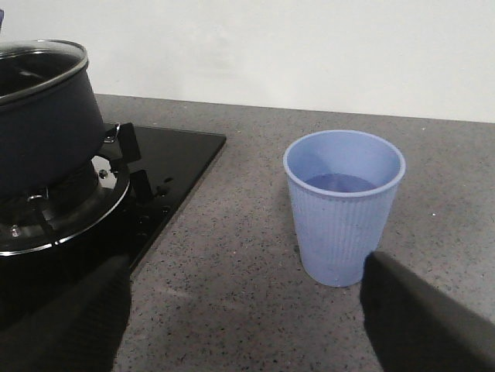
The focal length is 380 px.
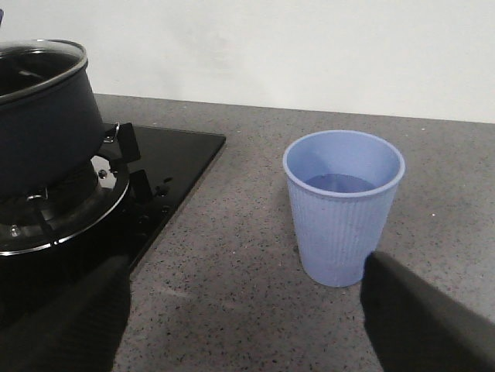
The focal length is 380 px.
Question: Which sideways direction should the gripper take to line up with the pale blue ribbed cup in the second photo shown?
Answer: right

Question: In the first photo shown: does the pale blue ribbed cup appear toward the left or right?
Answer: right

